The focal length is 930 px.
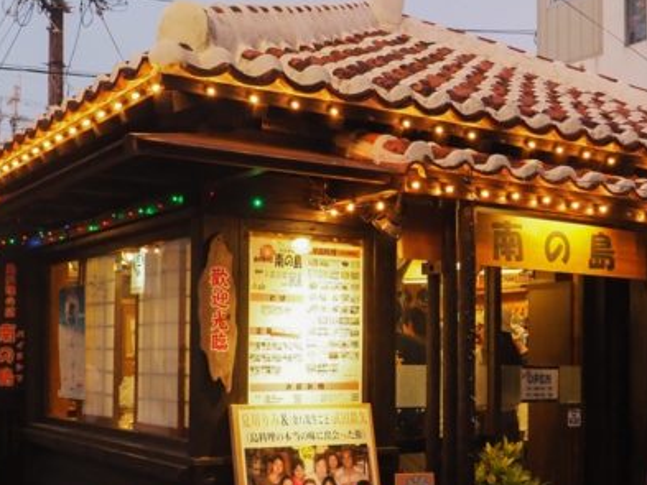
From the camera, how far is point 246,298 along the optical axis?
6.74 meters

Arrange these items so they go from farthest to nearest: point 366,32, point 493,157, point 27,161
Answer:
point 366,32
point 27,161
point 493,157

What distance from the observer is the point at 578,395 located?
329 inches

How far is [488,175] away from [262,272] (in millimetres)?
1793

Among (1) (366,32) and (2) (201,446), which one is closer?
(2) (201,446)

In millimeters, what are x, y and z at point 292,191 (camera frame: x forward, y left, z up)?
(6903, 225, 368)

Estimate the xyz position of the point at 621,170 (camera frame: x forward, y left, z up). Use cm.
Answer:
(818, -265, 64)

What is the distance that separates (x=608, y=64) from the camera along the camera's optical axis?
72.4 feet

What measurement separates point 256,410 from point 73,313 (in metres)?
3.70

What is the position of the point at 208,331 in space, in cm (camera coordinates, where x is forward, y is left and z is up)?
(649, 80, -62)

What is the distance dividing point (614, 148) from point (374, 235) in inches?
87.6

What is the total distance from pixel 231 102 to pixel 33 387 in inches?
208

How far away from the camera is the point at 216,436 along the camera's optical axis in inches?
256

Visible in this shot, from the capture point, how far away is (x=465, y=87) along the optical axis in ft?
25.3

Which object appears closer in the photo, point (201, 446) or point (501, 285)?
point (201, 446)

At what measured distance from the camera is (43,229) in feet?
31.3

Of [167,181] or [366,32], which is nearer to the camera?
[167,181]

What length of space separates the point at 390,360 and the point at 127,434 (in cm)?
241

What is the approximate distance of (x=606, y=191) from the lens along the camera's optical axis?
22.2ft

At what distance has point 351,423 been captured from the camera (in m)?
6.69

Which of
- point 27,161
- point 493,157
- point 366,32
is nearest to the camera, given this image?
point 493,157

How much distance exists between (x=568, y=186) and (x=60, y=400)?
5828 millimetres

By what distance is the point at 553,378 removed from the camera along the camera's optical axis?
8.30 m
